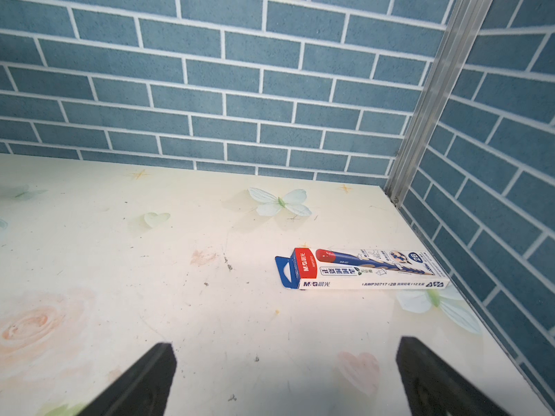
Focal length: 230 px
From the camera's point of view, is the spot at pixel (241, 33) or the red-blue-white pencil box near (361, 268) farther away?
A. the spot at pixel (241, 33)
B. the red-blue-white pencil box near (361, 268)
A.

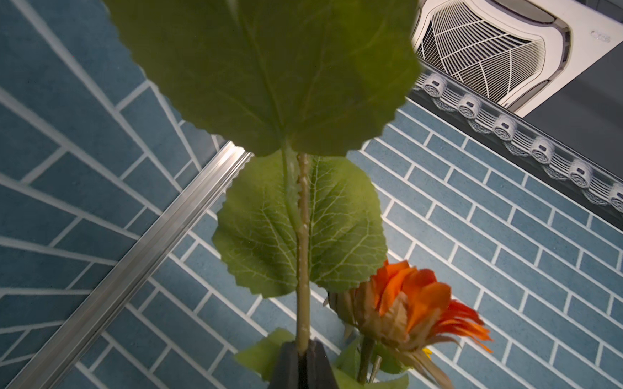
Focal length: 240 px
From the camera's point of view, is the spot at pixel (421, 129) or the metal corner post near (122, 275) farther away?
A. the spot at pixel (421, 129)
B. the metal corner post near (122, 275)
A.

